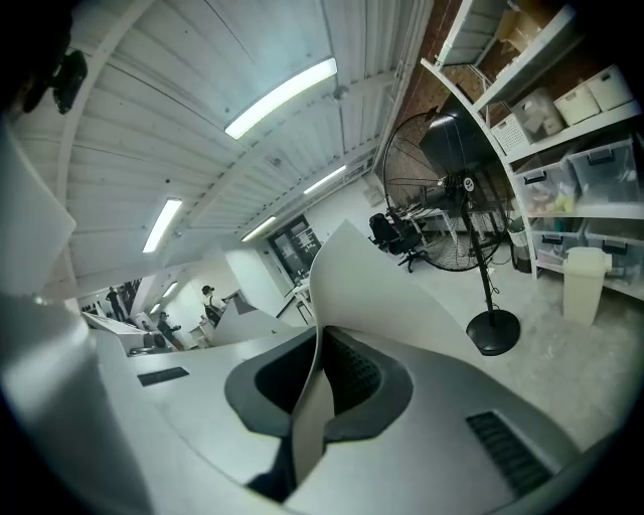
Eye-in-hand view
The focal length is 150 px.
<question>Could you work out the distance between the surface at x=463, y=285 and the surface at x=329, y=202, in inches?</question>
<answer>Around 192.1 in, point to point.</answer>
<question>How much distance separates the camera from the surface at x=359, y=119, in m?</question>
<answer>2.463 m from the camera.</answer>
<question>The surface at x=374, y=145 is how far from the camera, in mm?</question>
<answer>Around 3528 mm.</answer>
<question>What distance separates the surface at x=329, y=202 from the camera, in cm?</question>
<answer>Close to 547.9 cm.</answer>
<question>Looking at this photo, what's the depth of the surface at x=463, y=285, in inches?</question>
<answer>Depth: 54.1 in.</answer>
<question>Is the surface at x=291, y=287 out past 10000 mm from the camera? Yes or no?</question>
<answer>No.</answer>
